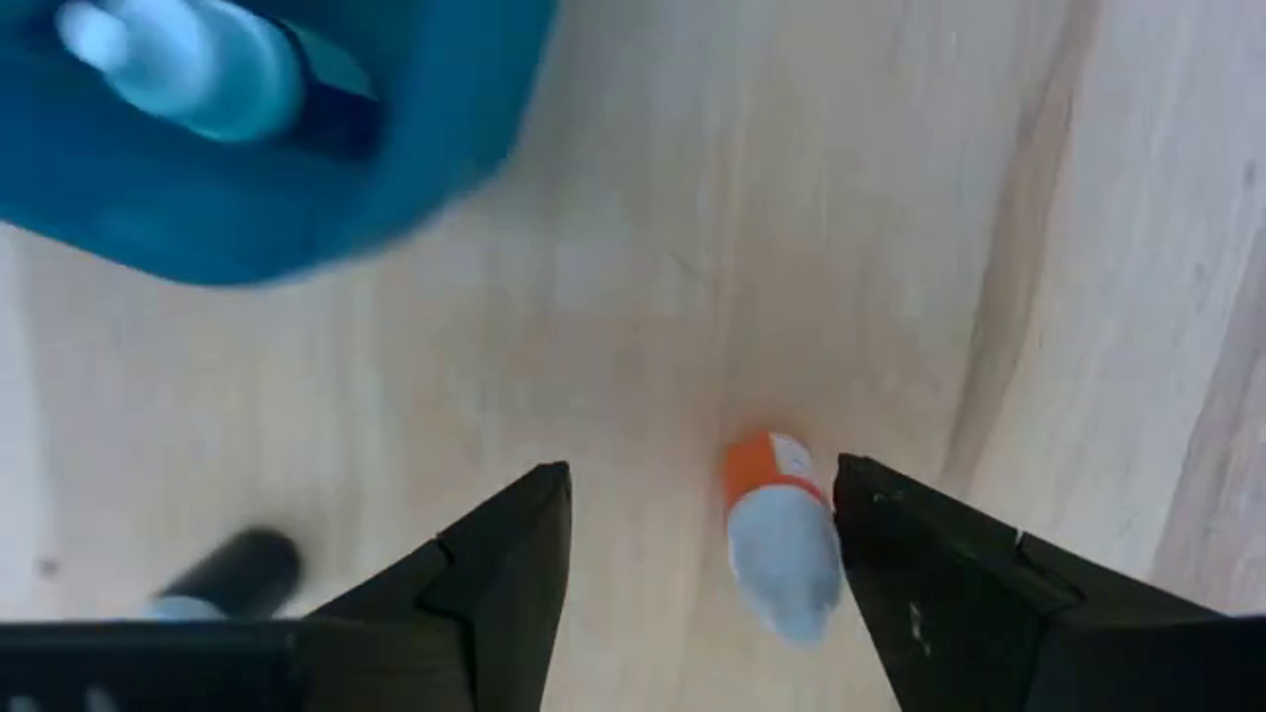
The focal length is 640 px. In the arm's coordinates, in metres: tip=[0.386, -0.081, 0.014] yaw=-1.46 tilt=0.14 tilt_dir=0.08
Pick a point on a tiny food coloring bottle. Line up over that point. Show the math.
Tiny food coloring bottle: at (776, 550)
Spot straight below the gripper: (687, 432)
Gap right in the picture ~ 0.010 m
Gap up in the picture ~ -0.006 m
Picture right, in the arm's axes = (cos(yaw), sin(yaw)) = (cos(-1.46), sin(-1.46)) = (0.111, -0.994)
Picture up, in the arm's axes = (-sin(yaw), cos(yaw)) = (0.994, 0.111)
Move = gap right * picture right + gap up * picture up = 0.010 * (0.111, -0.994) + (-0.006) * (0.994, 0.111) = (-0.005, -0.011) m
New position = tip + move = (0.386, -0.081) + (-0.005, -0.011) = (0.381, -0.092) m
Length of the move = sqrt((-0.005)**2 + (-0.011)**2) = 0.012 m
Lined up before moving (within 0.02 m)? 0.012 < 0.02, so yes
